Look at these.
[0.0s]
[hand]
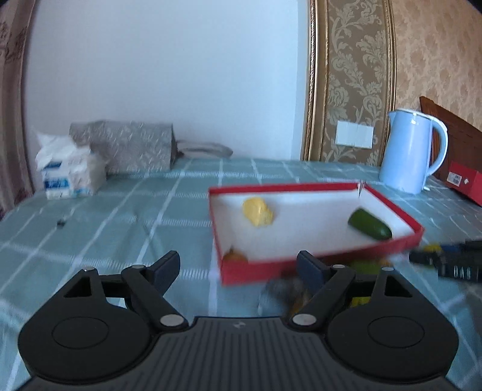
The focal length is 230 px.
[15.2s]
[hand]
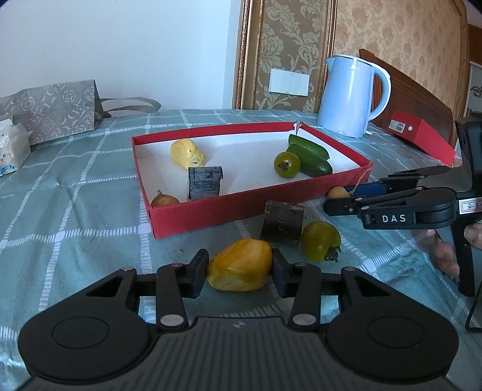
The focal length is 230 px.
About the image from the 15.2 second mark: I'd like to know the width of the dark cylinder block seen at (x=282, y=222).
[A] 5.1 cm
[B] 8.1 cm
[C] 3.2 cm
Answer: [C]
